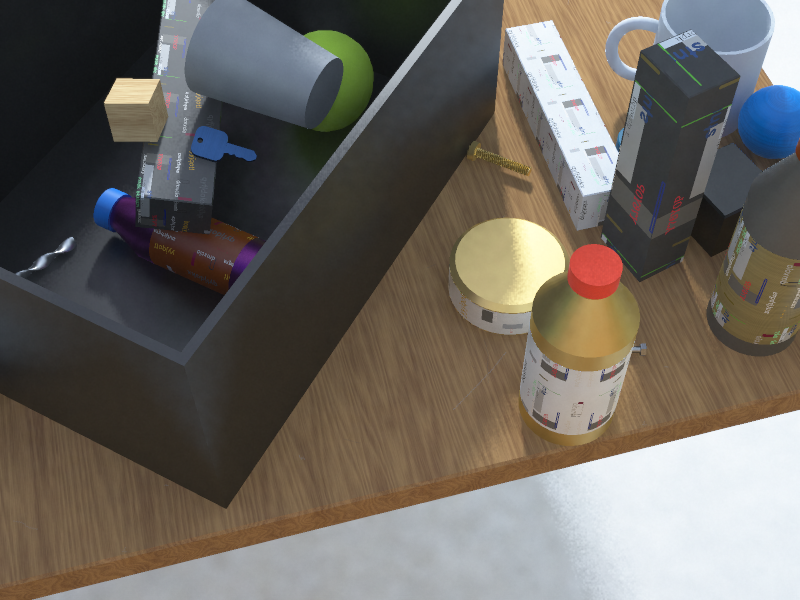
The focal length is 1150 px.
Operator: How far off is the key at <217, 146> from whoever took this picture in mm? No need to be exact.
Robot: 791
Operator: How far off is the bolt at <496, 159> from whoever took this picture in mm? No need to be exact.
Robot: 898
Operator: How far off is the ball at <771, 121> from whoever took this picture in mm? No need to be exact.
Robot: 868
Operator: How far off is the surface at <134, 1> from whoever took this picture in mm? No need to be exact.
Robot: 940
